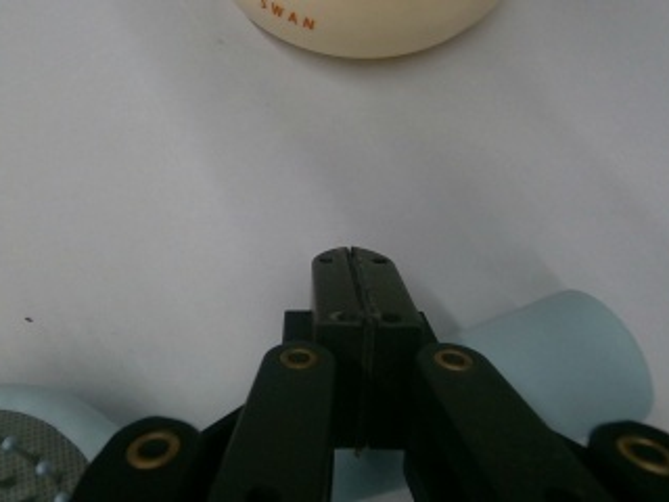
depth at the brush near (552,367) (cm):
9.8
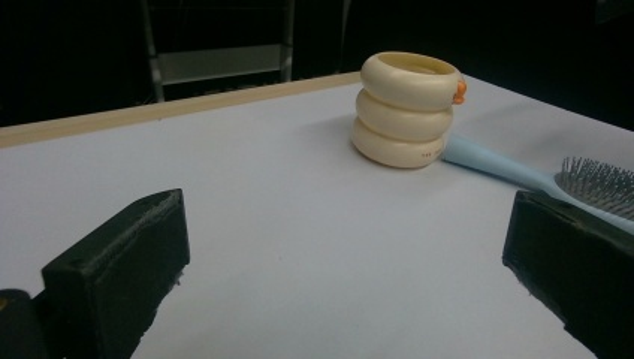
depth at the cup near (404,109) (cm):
30.2
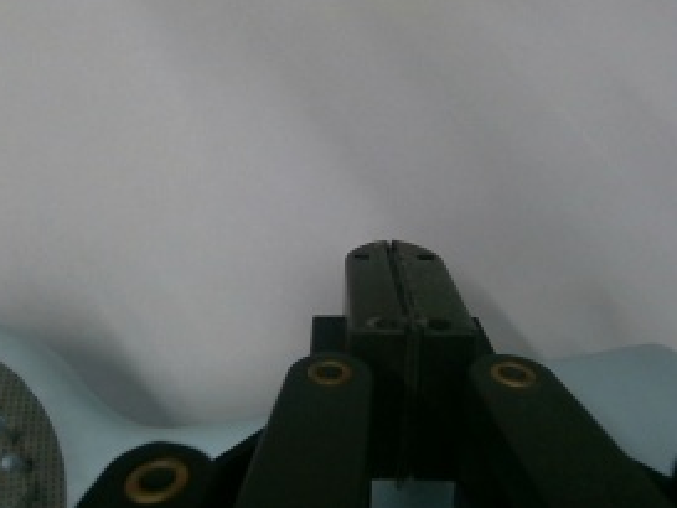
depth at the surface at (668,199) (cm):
13.0
